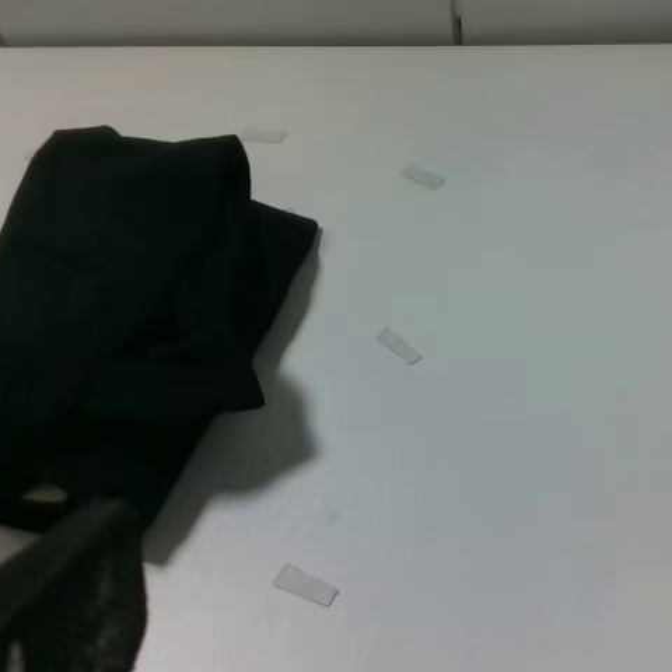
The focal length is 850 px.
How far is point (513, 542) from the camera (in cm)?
40.7
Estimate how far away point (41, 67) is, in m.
0.702
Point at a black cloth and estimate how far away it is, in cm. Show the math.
Location: (139, 272)
Edge pixels: (153, 142), (153, 517)
Span in pixels = 517 − 142 = 375 px
Physical span ≈ 20.1 cm
Distance from the camera = focal length × physical span / span in pixels = 850 × 20.1 / 375 = 45.6 cm
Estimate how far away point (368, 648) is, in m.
0.381
